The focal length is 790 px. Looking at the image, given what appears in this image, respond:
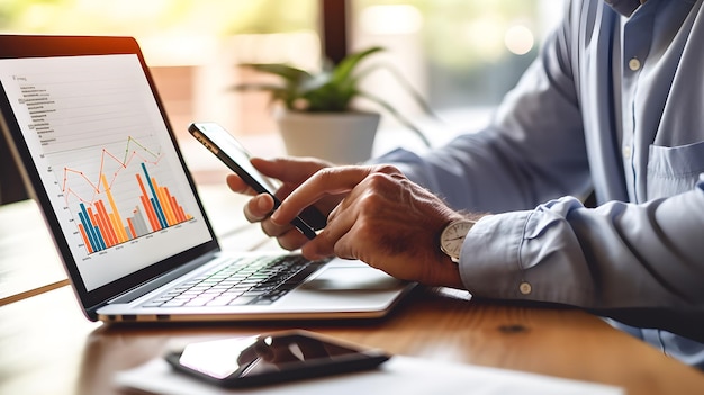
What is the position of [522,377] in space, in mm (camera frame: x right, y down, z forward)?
(117, 123, 542)

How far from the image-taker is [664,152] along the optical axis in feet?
3.32

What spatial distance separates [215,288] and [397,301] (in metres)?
0.19

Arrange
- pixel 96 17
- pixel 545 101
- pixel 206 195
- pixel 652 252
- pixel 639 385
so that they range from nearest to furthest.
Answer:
pixel 639 385, pixel 652 252, pixel 545 101, pixel 206 195, pixel 96 17

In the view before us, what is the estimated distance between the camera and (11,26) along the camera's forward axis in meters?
2.09

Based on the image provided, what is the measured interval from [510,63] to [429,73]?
0.25 metres

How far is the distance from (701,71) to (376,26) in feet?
4.94

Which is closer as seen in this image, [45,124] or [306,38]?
[45,124]

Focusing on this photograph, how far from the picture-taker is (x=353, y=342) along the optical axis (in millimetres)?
651

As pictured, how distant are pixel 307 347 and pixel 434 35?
197 centimetres

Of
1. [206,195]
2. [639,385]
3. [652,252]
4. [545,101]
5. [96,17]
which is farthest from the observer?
[96,17]

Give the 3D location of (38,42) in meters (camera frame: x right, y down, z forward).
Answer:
(-0.33, -0.16, 0.84)

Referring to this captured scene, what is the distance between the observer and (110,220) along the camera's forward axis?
32.8 inches

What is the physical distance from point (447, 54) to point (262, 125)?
666 millimetres

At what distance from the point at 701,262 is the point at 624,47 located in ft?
1.51

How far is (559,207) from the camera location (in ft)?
2.58

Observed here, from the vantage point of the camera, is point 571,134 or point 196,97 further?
point 196,97

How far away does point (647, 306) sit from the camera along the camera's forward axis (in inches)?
29.3

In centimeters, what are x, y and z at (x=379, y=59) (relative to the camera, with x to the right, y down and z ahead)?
(9, -43, 246)

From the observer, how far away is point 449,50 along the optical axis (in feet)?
8.02

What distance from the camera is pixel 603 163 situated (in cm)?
121

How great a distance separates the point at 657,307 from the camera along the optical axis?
747 millimetres

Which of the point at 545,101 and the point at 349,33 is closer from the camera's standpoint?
the point at 545,101
